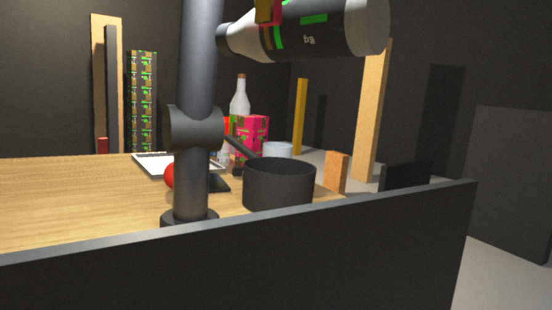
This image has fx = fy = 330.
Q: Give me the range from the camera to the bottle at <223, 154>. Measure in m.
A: 1.081 metres
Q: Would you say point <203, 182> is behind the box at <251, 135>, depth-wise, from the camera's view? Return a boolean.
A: False
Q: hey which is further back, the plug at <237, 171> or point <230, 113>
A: Point <230, 113>
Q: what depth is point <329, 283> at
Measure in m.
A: 0.449 metres
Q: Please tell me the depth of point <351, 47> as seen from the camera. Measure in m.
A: 0.236 metres
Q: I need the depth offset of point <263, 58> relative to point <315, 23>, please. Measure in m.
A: 0.049 metres
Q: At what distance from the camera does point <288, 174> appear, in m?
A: 0.857 metres
